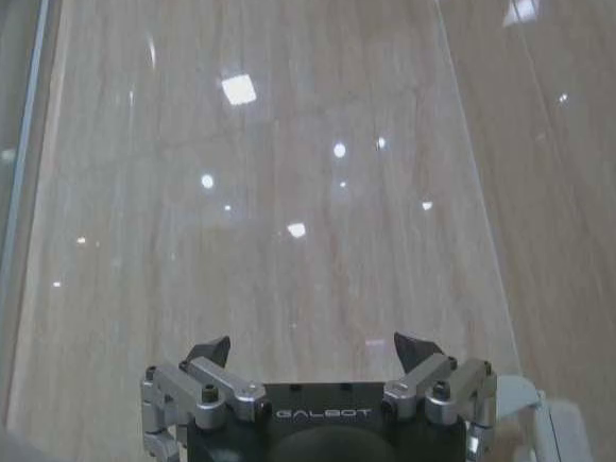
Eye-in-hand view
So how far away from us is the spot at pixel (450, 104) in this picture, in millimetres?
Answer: 679 mm or so.
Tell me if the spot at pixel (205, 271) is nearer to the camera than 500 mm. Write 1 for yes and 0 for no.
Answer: 0
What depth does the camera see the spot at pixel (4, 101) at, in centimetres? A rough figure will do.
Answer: That's 89 cm.
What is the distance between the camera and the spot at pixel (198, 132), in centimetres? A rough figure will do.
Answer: Depth: 83 cm.
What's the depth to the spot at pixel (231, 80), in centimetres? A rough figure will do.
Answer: Depth: 85 cm.
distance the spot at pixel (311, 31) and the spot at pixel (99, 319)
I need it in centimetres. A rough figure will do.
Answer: 69 cm or so.
